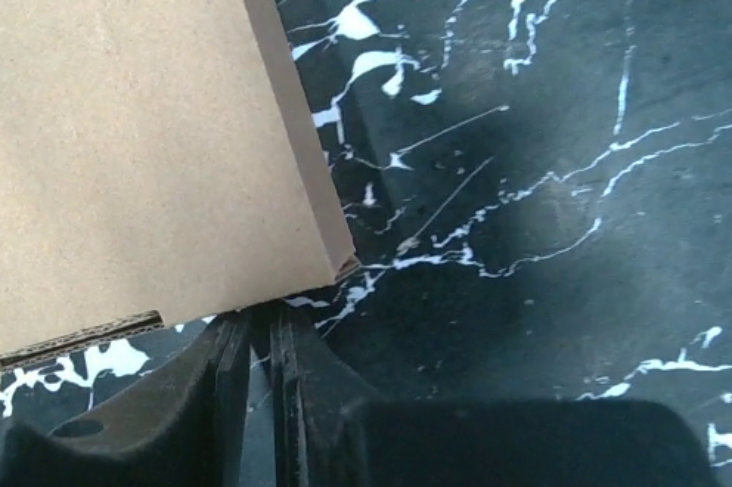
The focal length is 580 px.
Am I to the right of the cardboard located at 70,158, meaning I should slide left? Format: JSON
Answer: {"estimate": true}
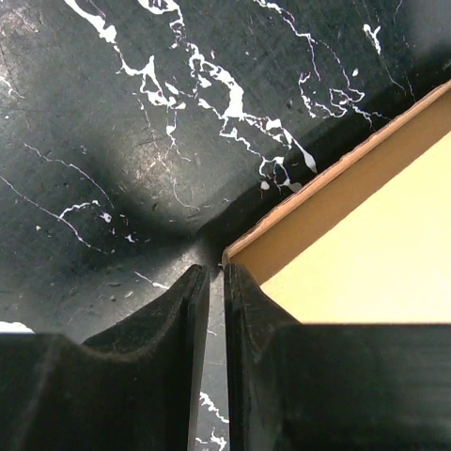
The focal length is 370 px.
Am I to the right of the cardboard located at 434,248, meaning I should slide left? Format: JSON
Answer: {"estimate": false}
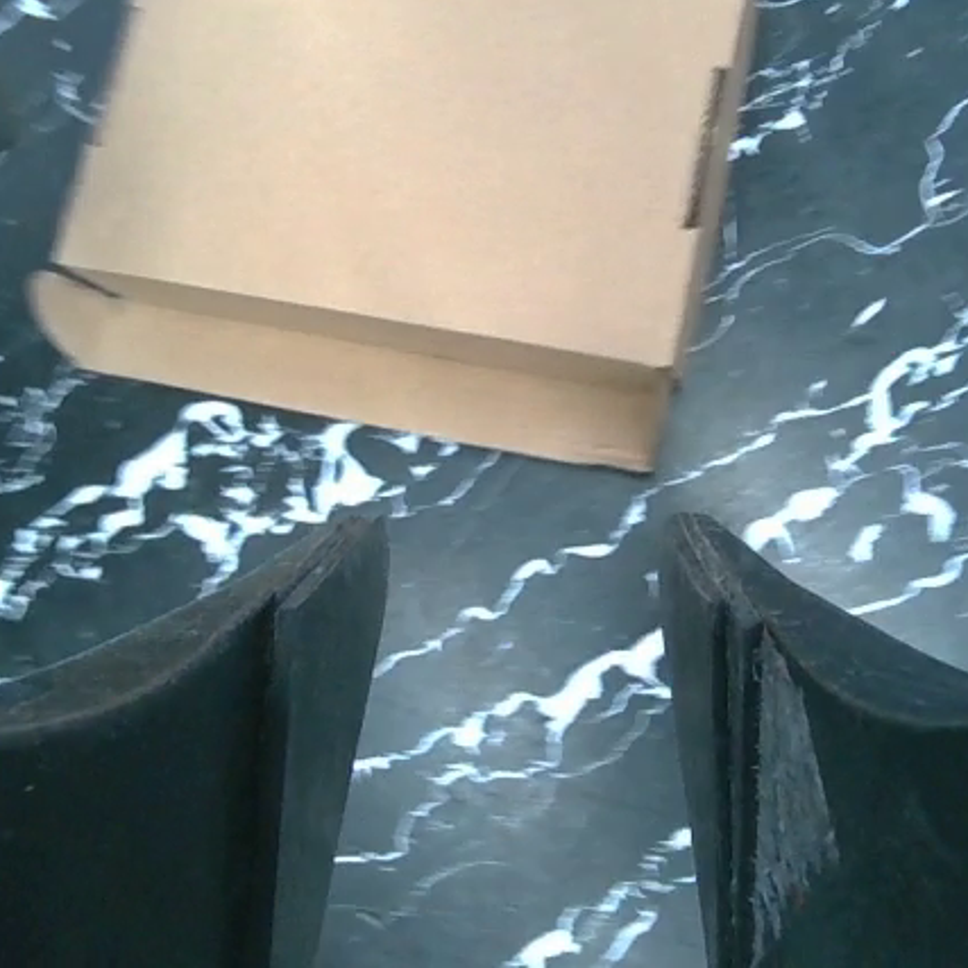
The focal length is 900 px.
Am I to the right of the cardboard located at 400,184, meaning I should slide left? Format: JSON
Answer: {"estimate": true}
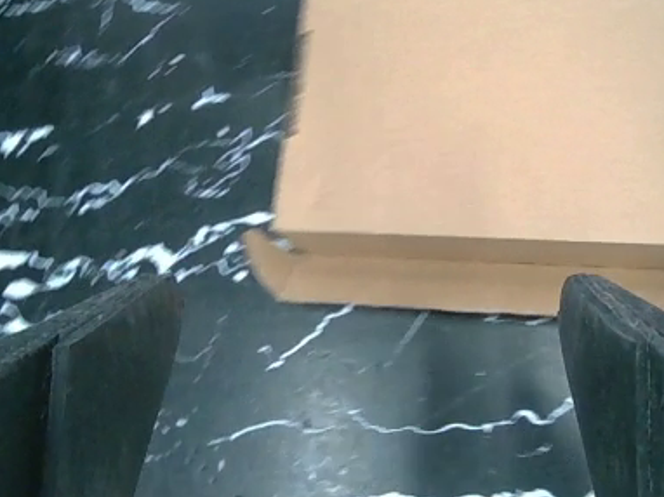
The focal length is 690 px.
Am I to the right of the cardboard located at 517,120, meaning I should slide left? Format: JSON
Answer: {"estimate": false}
